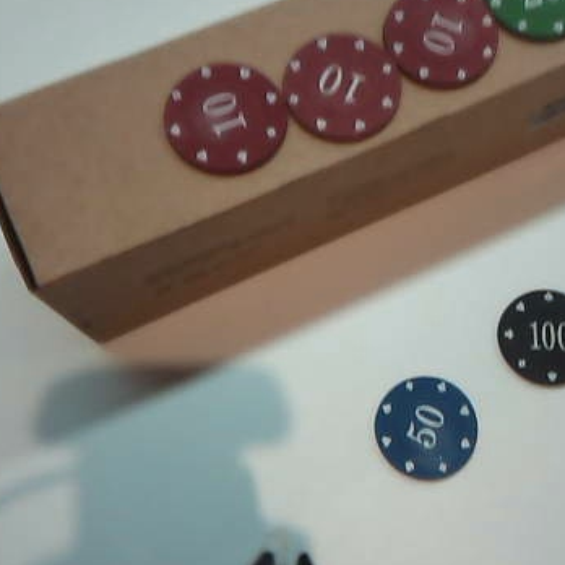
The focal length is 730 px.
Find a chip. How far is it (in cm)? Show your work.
Pixel: (424, 424)
Endpoints: (374, 429), (478, 429)
Size in pixels = 478 - 374 = 104 px
Physical size: about 3.9 cm
Depth = focal length * physical size / size in pixels = 730 * 3.9 / 104 = 27.4 cm
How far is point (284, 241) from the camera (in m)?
0.27
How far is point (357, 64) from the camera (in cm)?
24.2
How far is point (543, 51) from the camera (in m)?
0.25
